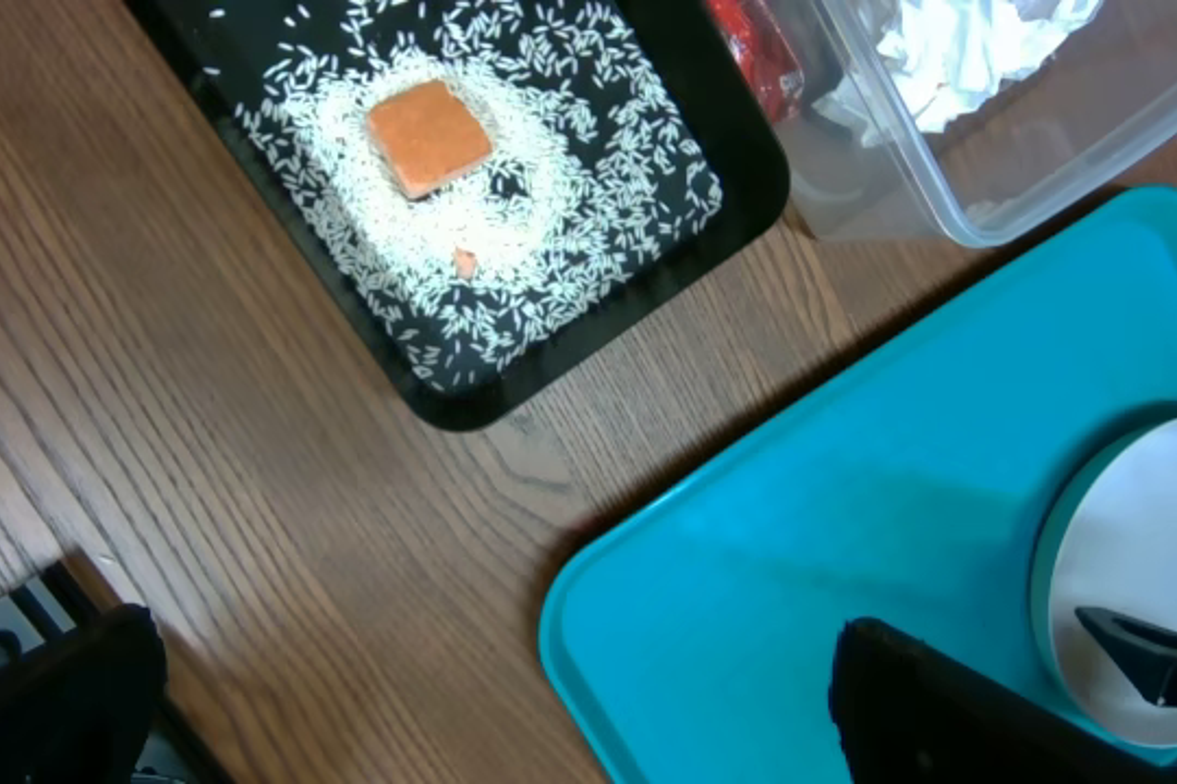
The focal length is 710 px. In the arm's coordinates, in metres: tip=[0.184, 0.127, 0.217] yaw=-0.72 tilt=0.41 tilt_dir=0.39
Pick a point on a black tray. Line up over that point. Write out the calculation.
Black tray: pixel (199, 44)
Where the gripper would land: (401, 421)
Offset right in the image: about -0.082 m
Offset up in the image: about 0.156 m
Image right, in the arm's axes = (cos(yaw), sin(yaw)) = (cos(-0.72), sin(-0.72)) = (0.752, -0.659)
Image up, in the arm's axes = (-sin(yaw), cos(yaw)) = (0.659, 0.752)
Move = offset right * image right + offset up * image up = -0.082 * (0.752, -0.659) + 0.156 * (0.659, 0.752) = (0.041, 0.171) m
Goal = tip + move = (0.184, 0.127) + (0.041, 0.171) = (0.225, 0.298) m
Length of the move = sqrt(0.041^2 + 0.171^2) = 0.176 m
Lined up before the move (within 0.02 m)? 0.176 >= 0.02, so no
